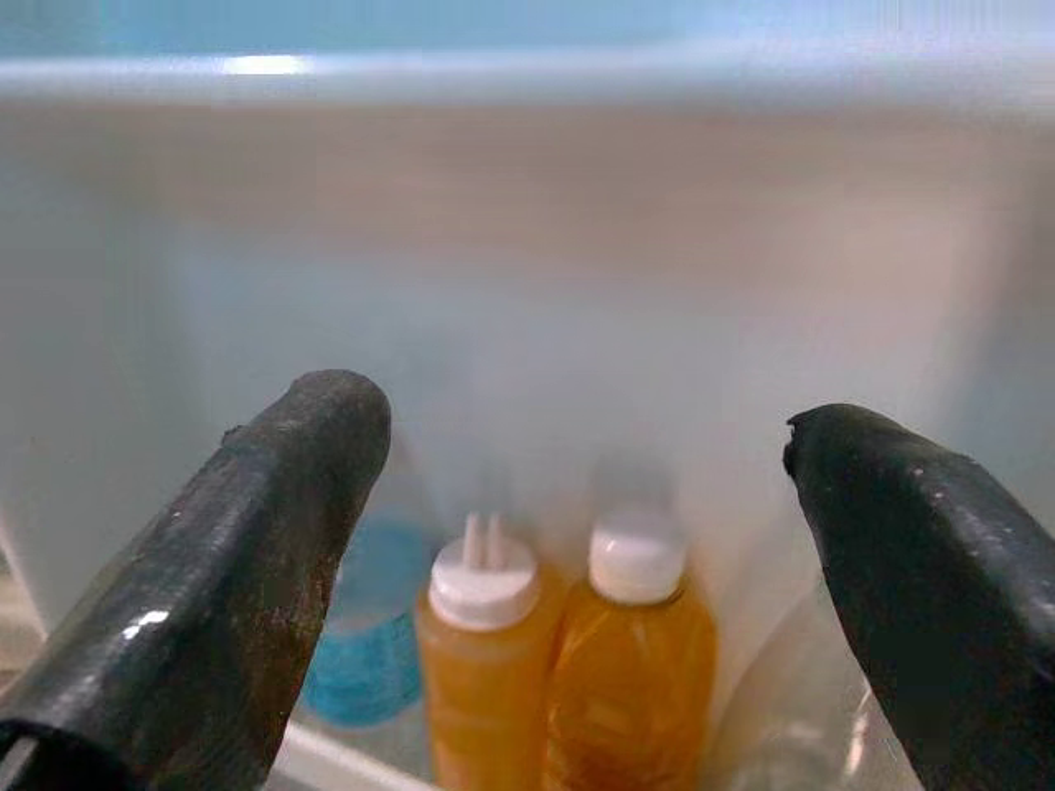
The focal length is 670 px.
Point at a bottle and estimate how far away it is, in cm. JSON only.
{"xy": [632, 683], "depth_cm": 21.1}
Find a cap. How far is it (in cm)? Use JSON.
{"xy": [485, 572], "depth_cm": 23.0}
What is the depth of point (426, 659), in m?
0.23
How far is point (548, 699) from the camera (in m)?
0.22
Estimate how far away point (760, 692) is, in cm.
22.4
